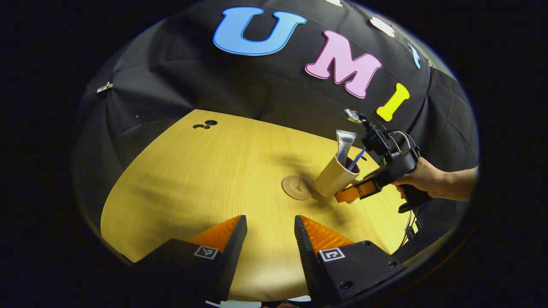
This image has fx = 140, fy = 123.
Between the spot at pixel (345, 121) and the cup located at (333, 179), the more distant from the lens is the spot at pixel (345, 121).
Of the two, the spot at pixel (266, 236) and the spot at pixel (307, 175), the farther is the spot at pixel (307, 175).
The z-distance from the camera to the spot at pixel (265, 202) is 29.4 centimeters.
The spot at pixel (345, 121) and the cup located at (333, 179) are 54.1 centimeters apart.
The distance from the camera to the spot at pixel (338, 251) is 6.4 centimeters.
Of the spot at pixel (302, 238) and the spot at pixel (211, 184), the one farther from the camera is the spot at pixel (211, 184).
The 3D distance between the spot at pixel (302, 238) and the spot at pixel (211, 184) comes to 25.4 centimeters.
